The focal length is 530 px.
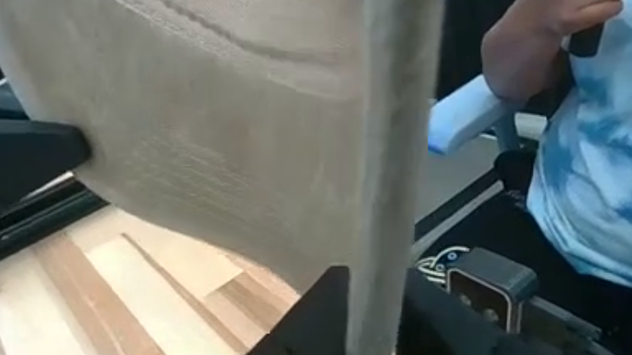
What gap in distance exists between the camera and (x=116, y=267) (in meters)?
0.49

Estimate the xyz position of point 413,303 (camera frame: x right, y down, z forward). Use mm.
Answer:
(16, 21, 87)

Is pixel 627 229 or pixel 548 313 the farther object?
pixel 627 229

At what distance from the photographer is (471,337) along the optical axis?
72mm

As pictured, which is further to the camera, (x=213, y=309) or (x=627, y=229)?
(x=627, y=229)

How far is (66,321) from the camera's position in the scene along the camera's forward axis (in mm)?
432

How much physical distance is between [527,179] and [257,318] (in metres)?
0.57

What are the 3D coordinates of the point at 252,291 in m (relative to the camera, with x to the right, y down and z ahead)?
(-0.049, 0.089, 0.412)

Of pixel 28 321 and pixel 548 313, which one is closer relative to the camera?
pixel 548 313

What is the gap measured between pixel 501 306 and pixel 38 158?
0.23 metres

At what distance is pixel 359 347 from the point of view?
0.254 ft

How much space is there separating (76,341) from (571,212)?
53.8 cm

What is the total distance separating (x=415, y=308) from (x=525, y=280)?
225 millimetres

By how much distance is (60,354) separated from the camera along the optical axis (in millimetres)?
399

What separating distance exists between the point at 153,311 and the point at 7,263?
0.22 metres

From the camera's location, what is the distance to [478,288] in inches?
11.58

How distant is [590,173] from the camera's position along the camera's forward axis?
1.921 feet

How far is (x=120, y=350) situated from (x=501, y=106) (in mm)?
664

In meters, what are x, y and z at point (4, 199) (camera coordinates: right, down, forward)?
(-0.099, 0.007, 0.170)

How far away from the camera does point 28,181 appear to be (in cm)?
17.1

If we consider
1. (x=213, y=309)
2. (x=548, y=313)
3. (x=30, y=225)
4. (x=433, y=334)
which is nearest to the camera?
(x=433, y=334)

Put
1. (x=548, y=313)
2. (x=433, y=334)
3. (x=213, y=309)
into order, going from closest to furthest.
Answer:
(x=433, y=334) < (x=548, y=313) < (x=213, y=309)

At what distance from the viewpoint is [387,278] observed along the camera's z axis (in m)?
0.07
